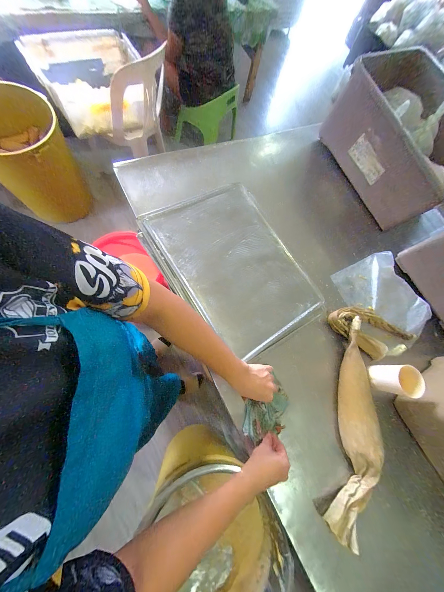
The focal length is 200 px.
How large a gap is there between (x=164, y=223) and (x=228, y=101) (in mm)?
1700

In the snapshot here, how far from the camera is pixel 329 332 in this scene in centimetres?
64.2

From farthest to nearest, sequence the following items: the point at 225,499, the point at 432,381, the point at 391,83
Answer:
the point at 391,83
the point at 432,381
the point at 225,499

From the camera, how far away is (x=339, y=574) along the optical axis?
1.666ft

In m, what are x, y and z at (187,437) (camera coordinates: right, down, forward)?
(-0.192, 0.784, 1.129)

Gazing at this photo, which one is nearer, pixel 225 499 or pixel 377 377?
pixel 225 499

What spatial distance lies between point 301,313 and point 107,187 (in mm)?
1471

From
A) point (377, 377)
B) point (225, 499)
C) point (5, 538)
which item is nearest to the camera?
point (5, 538)

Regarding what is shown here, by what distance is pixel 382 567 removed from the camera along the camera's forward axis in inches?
20.45

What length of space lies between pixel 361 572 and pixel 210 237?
0.948 metres

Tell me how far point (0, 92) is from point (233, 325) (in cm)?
164.1

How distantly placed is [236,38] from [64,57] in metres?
1.501

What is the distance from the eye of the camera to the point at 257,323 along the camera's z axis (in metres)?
0.544

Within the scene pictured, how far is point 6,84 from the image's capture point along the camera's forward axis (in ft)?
3.285

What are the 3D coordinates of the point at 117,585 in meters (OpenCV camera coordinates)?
(-0.109, 0.304, 0.214)

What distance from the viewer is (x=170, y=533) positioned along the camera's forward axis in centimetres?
29.8

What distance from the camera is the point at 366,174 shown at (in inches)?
30.35

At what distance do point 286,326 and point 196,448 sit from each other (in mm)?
953

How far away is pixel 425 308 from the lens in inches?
27.83

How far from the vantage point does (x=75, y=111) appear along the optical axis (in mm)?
1063

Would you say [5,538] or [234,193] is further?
[234,193]

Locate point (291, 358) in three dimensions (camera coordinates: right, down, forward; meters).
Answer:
(0.200, 0.180, 0.583)

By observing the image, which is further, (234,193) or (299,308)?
(234,193)
